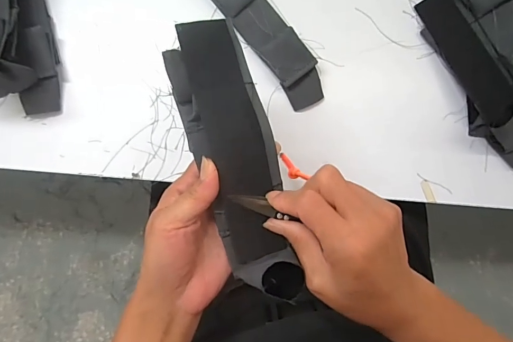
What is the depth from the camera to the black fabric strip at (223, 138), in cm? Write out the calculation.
Edges: (194, 21), (266, 256)
True size across the view ≈ 17.5 cm
Size in pixels = √((266 - 194)² + (256 - 21)²) = 246 px
Focal length ≈ 360 px
Distance from the camera = focal length × true size / size in pixels = 360 × 17.5 / 246 = 25.6 cm
